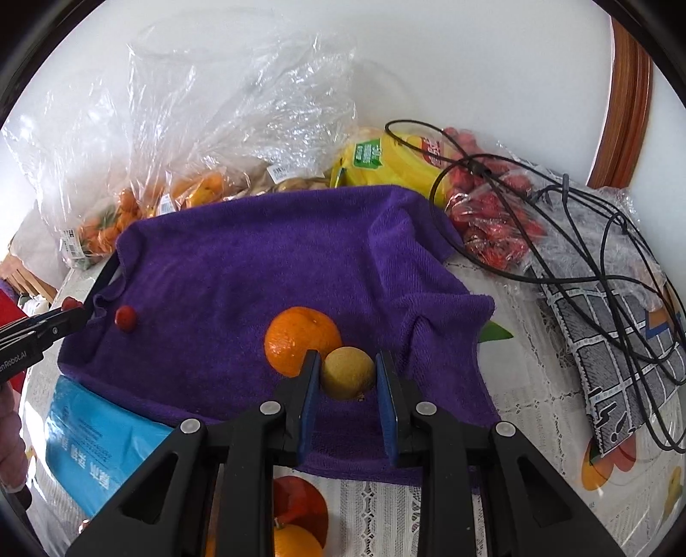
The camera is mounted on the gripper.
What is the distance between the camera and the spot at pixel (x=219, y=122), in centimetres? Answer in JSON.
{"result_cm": 21.6}
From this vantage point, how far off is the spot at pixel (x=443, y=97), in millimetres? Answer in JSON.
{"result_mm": 253}
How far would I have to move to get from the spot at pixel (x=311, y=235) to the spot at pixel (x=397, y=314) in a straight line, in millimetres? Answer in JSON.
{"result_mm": 125}
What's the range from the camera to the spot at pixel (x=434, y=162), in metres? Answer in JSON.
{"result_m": 0.230}
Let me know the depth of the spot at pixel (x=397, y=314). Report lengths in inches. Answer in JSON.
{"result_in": 6.1}
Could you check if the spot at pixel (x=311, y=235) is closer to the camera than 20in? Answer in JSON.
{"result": true}
